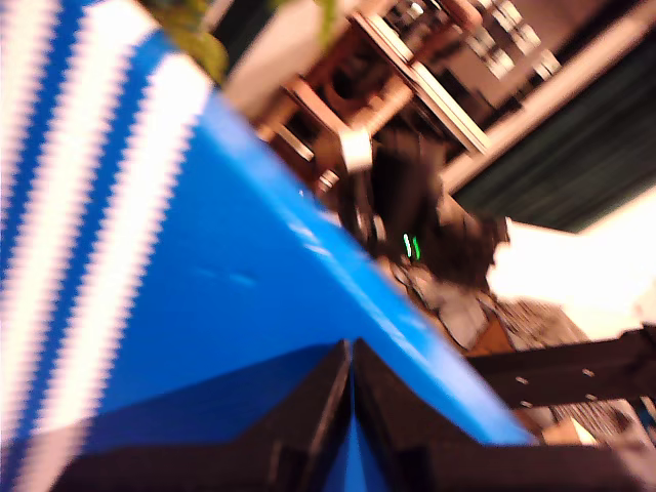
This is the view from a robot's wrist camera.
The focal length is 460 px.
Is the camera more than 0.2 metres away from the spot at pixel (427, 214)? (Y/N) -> Y.
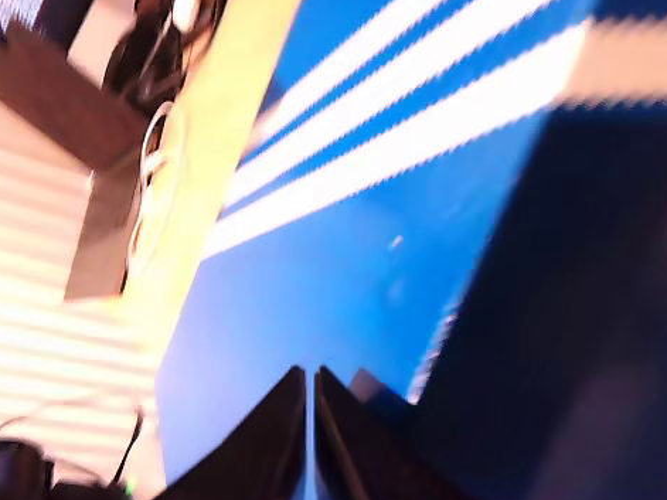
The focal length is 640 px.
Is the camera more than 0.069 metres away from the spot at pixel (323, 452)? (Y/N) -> Y.
